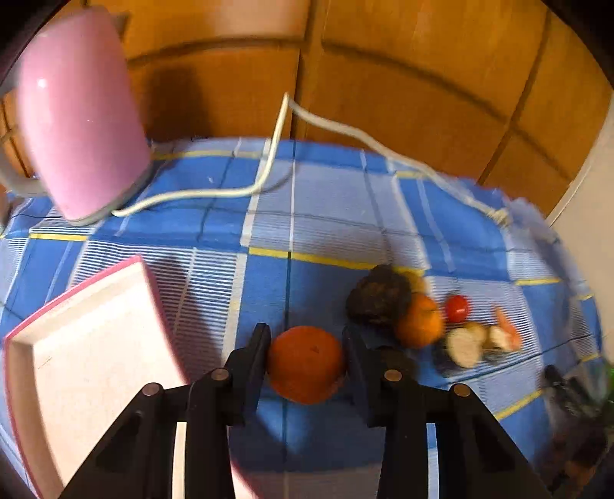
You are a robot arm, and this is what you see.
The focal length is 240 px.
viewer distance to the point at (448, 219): 0.263 meters
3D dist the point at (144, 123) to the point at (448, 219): 0.483 meters
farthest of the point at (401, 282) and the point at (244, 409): The point at (401, 282)
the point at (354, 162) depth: 0.294 meters
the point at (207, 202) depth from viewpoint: 0.211 meters
